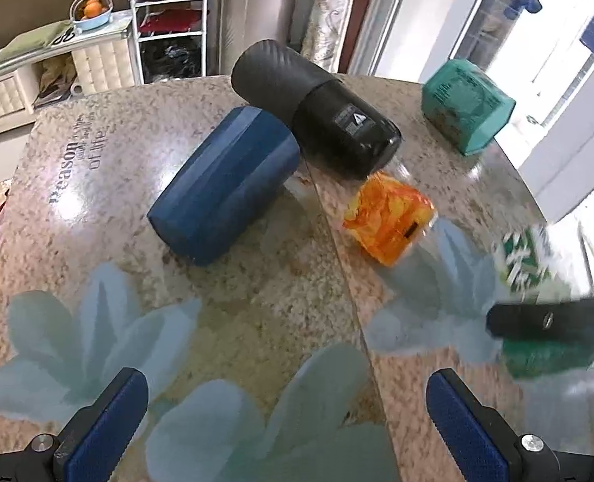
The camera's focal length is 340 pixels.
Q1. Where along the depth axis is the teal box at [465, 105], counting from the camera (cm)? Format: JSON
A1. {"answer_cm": 33.3}

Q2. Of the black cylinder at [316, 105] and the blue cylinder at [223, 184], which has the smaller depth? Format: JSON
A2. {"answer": "blue cylinder"}

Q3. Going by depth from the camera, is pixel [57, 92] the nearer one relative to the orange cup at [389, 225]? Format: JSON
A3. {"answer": false}

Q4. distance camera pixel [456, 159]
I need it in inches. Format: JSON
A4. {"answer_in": 14.9}

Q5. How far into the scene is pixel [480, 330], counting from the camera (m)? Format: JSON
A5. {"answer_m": 0.260}

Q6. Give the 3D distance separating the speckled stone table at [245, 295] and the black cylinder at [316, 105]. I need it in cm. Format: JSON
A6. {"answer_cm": 17.5}

